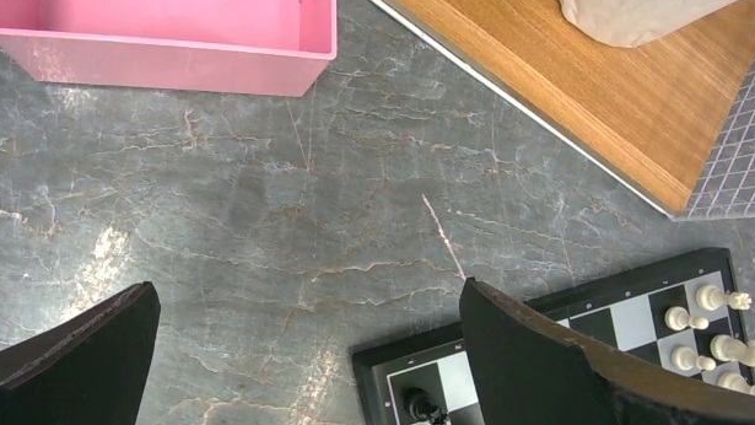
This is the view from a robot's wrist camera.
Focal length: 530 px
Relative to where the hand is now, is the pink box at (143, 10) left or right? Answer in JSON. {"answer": "left"}
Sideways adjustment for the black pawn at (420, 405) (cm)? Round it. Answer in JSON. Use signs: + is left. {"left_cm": -6}
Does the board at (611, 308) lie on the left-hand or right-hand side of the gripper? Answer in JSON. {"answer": "right"}
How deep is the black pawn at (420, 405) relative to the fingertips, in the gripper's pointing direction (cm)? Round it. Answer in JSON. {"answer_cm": 4}
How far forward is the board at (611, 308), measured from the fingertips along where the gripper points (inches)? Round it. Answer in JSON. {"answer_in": 4}
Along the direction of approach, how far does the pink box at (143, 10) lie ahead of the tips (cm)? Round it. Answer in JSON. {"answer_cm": 20}
